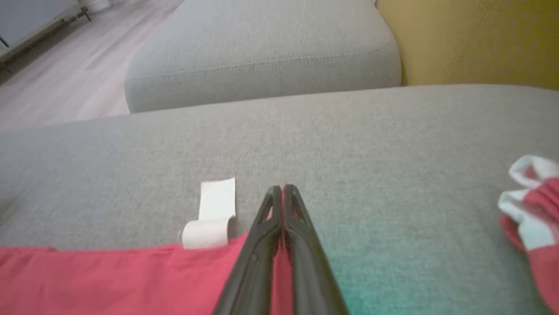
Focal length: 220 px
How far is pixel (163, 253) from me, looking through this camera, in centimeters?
12.2 cm
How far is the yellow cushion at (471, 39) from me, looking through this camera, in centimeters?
27.2 cm
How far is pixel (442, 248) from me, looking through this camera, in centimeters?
11.6 cm
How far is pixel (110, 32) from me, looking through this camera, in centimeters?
173.3 cm
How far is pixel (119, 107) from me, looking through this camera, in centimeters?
98.5 cm
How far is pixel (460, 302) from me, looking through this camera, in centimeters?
10.0 cm
